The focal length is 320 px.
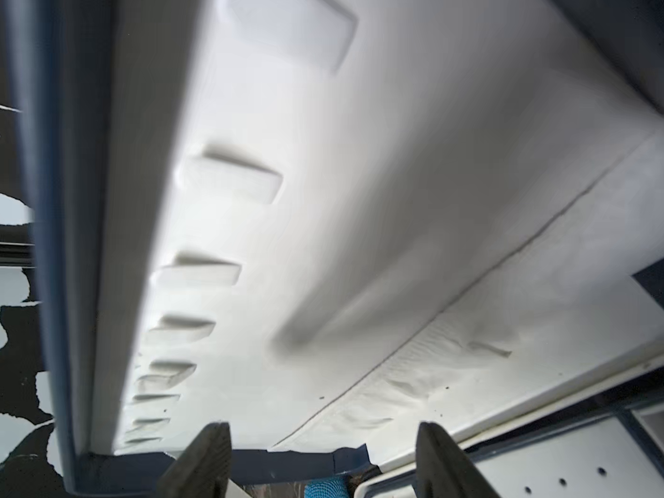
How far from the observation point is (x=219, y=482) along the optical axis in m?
0.082

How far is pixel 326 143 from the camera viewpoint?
2.45 inches

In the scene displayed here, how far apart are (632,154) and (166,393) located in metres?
0.168

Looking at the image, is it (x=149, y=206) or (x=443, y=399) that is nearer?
(x=149, y=206)

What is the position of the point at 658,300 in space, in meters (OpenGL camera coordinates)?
(0.107, -0.016, -0.109)

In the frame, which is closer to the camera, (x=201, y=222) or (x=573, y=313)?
(x=201, y=222)

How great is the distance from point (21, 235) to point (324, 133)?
75.1 centimetres

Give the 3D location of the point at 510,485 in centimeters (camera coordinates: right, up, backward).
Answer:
(7.6, -9.5, -13.9)

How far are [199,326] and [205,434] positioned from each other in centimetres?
3.4

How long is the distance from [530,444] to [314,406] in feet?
0.322

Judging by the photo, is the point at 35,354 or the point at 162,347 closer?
the point at 162,347

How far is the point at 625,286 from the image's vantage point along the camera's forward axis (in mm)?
116

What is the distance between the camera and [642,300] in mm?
113

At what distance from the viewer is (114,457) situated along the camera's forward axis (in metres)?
0.159

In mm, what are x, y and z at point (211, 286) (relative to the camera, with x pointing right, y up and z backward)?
(-35, -10, -90)

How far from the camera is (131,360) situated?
0.345 feet

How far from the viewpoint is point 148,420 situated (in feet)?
0.461

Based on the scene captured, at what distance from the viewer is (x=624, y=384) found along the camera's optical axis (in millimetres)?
114

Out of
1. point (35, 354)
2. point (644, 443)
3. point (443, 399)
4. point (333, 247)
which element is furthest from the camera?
point (35, 354)

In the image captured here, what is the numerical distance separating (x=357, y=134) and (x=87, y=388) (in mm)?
118

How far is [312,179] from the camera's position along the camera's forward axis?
0.224 feet

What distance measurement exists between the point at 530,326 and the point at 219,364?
0.125 metres

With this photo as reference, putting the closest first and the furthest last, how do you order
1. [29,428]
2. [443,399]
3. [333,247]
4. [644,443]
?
[333,247] → [644,443] → [443,399] → [29,428]
